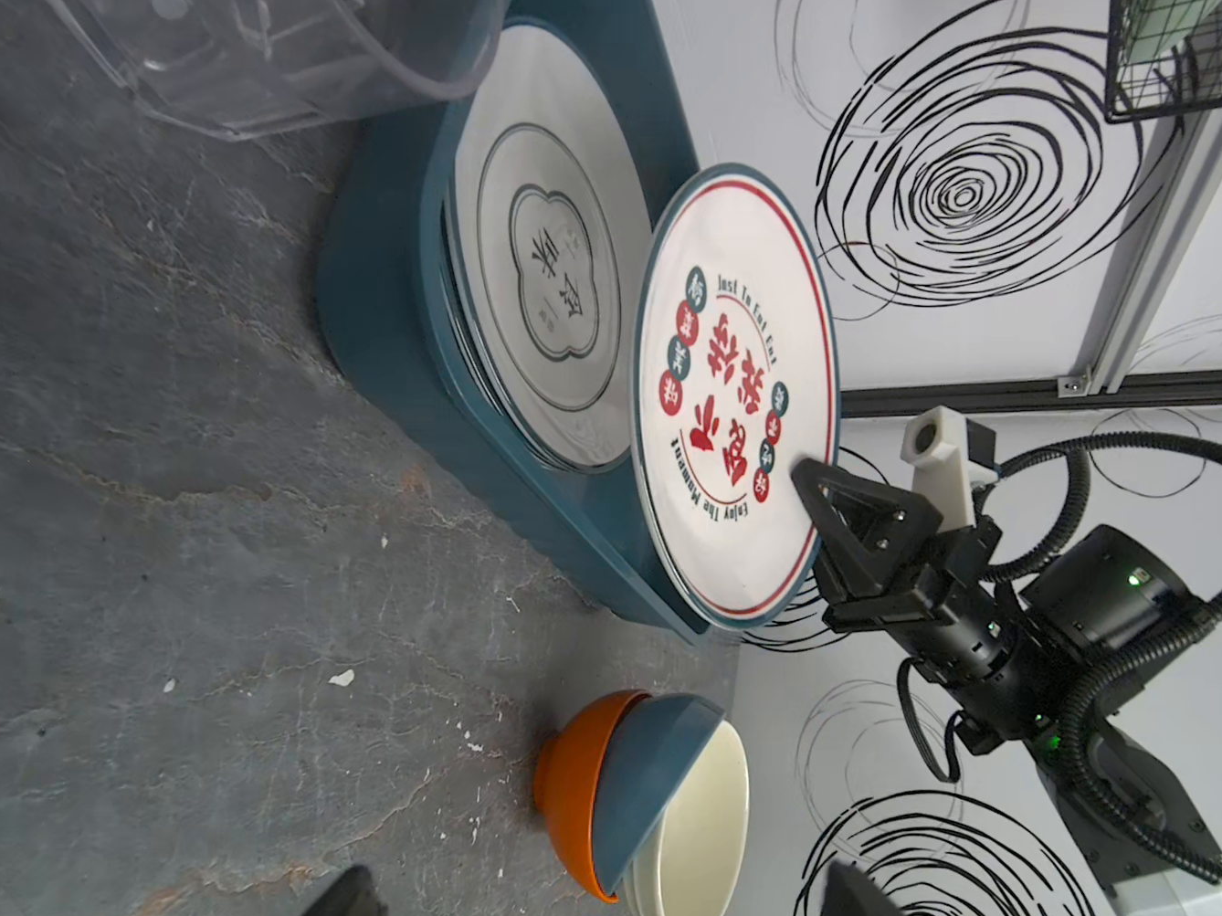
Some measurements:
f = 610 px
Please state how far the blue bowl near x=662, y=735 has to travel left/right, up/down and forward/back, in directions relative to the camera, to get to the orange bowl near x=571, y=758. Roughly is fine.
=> left: 5 centimetres; down: 2 centimetres; forward: 2 centimetres
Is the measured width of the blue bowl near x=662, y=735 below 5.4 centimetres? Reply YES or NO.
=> YES
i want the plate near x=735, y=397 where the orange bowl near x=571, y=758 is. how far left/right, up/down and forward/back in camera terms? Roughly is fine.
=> left: 9 centimetres; down: 18 centimetres; forward: 3 centimetres
